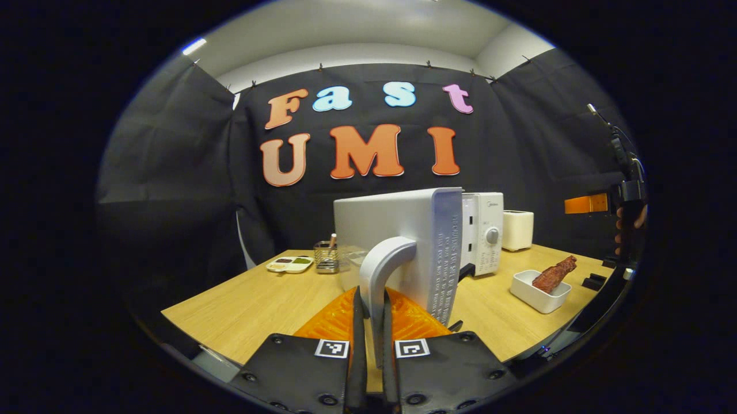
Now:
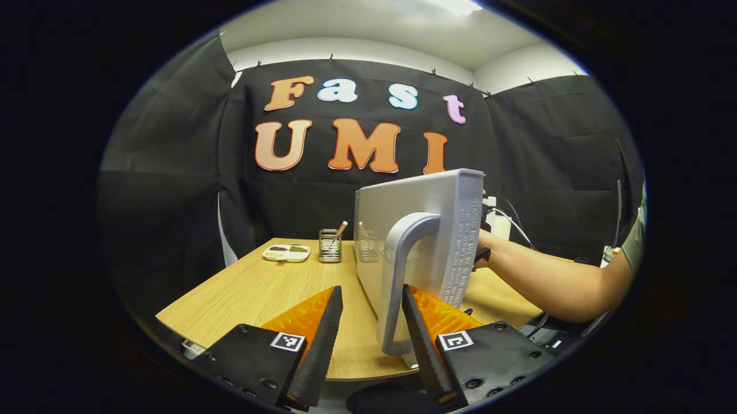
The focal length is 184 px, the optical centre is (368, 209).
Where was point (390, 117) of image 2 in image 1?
[388, 117]
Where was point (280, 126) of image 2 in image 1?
[282, 142]
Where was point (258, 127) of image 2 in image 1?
[262, 146]
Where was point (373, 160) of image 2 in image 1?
[376, 165]
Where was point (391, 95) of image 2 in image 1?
[387, 95]
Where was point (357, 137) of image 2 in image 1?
[356, 144]
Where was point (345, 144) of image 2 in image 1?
[345, 152]
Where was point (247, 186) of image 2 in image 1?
[261, 202]
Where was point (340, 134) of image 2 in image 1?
[339, 143]
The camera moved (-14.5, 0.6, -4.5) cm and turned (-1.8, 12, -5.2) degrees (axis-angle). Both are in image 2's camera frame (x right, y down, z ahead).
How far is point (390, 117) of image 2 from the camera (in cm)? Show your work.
Same point in image 1: (388, 117)
Lens distortion: too large to triangulate
Estimated depth ≈ 91.2 cm
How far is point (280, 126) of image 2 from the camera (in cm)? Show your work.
Same point in image 1: (282, 142)
Lens distortion: too large to triangulate
Estimated depth ≈ 78.8 cm
